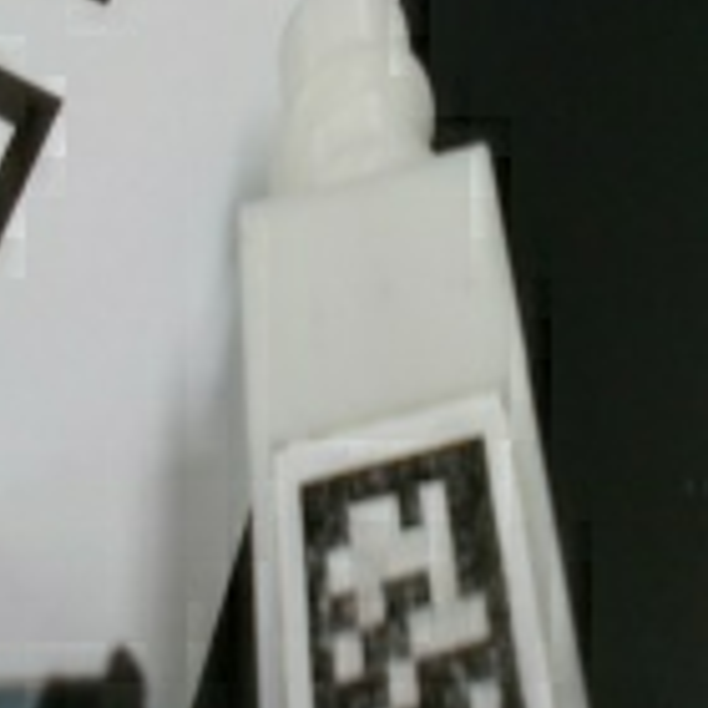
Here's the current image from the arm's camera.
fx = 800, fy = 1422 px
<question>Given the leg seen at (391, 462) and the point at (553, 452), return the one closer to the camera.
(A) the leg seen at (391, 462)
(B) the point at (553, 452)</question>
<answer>(A) the leg seen at (391, 462)</answer>
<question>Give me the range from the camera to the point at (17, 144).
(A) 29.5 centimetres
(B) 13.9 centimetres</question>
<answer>(B) 13.9 centimetres</answer>
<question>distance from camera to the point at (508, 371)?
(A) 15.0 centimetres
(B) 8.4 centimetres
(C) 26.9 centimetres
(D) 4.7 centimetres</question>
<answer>(B) 8.4 centimetres</answer>
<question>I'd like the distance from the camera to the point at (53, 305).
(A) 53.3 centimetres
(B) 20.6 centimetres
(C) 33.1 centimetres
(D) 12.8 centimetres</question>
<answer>(D) 12.8 centimetres</answer>
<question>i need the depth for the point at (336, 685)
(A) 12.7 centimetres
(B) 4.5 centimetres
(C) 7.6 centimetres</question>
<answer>(C) 7.6 centimetres</answer>
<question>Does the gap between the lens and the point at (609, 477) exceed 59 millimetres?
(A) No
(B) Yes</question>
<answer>(B) Yes</answer>
